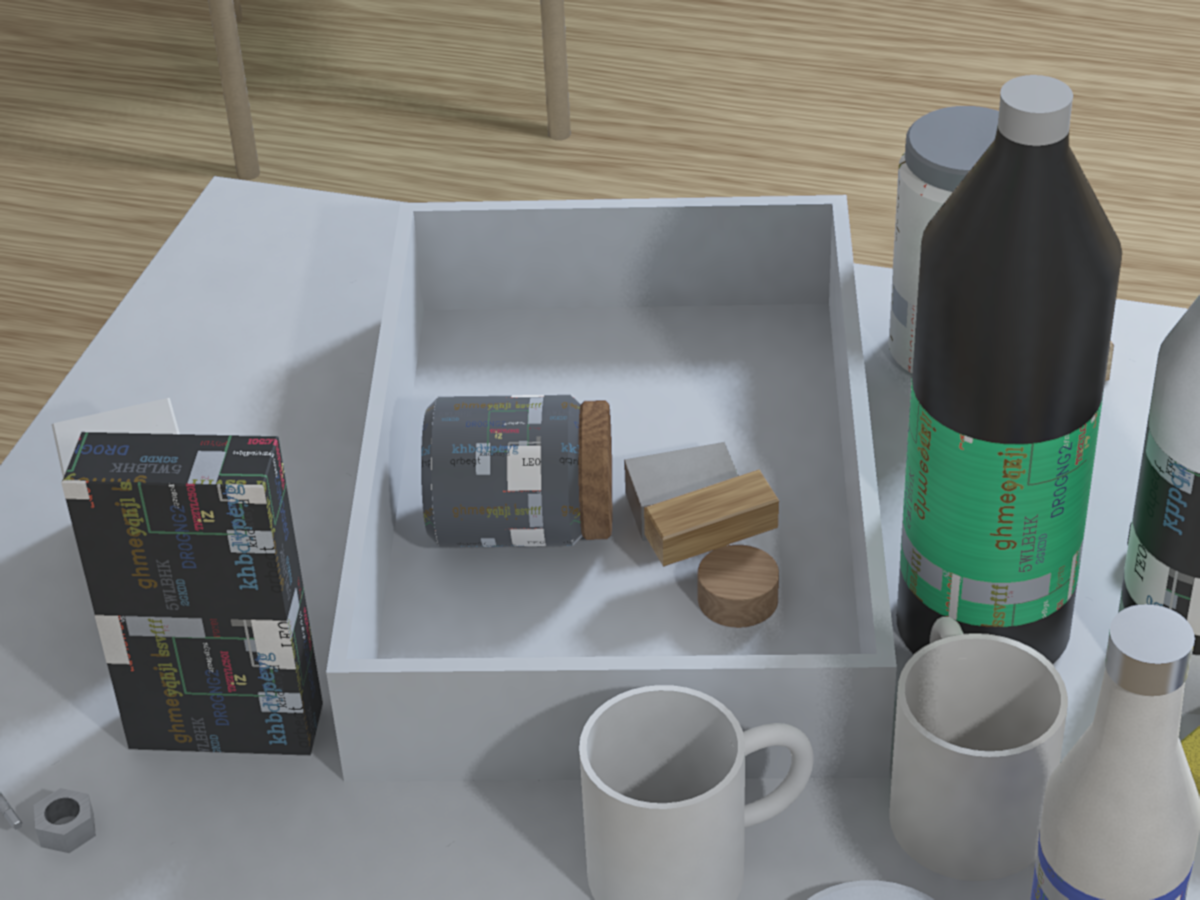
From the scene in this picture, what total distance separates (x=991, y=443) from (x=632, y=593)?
234mm

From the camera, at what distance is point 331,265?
1416 mm

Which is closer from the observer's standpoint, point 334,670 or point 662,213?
point 334,670

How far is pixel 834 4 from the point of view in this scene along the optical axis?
300.2 centimetres

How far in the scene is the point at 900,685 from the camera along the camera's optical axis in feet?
3.32

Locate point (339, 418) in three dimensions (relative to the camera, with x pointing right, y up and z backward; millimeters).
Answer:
(-149, 18, -1301)

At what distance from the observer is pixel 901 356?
4.282 feet

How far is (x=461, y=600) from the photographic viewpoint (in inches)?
46.43

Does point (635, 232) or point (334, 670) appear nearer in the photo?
point (334, 670)

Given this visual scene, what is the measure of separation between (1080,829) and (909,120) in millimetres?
1999

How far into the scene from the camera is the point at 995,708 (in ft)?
3.47

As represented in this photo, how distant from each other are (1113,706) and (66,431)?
0.59m

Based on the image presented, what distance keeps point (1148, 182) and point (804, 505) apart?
1567mm

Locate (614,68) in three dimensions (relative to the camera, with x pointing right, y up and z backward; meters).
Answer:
(0.018, 0.486, -2.899)

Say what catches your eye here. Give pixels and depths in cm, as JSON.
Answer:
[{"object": "bottle", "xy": [1007, 385], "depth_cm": 100.3}, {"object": "nut", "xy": [59, 810], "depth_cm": 107.7}]

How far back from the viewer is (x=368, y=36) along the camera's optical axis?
2983mm

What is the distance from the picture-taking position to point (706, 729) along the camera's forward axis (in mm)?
1019

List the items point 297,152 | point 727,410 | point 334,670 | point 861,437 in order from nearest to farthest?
point 334,670 < point 861,437 < point 727,410 < point 297,152
